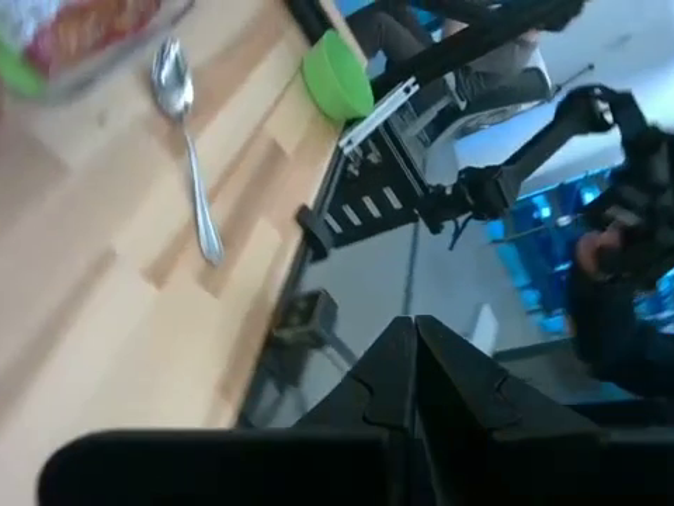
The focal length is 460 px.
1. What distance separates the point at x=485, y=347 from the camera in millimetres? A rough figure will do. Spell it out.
One thousand one hundred one millimetres.
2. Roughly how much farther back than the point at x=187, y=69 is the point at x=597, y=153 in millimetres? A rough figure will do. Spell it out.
Three thousand six hundred forty-seven millimetres.
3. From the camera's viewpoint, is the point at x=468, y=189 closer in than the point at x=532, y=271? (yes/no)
Yes.
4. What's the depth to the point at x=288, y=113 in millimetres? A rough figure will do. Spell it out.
Five hundred forty-four millimetres.
